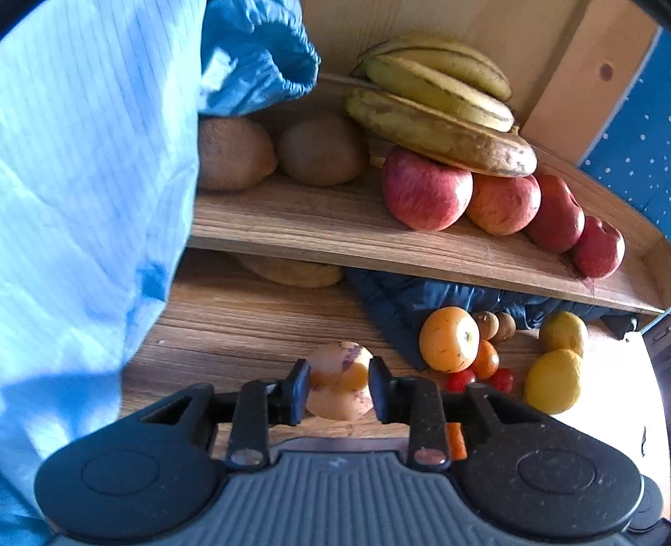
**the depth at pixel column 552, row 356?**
Looks like 21.4 cm.

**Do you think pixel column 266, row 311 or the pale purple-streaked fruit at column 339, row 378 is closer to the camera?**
the pale purple-streaked fruit at column 339, row 378

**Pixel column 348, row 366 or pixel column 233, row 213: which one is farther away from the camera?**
My answer is pixel column 233, row 213.

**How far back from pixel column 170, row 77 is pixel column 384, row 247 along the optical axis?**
Pixel column 384, row 247 is 9.5 cm farther back.

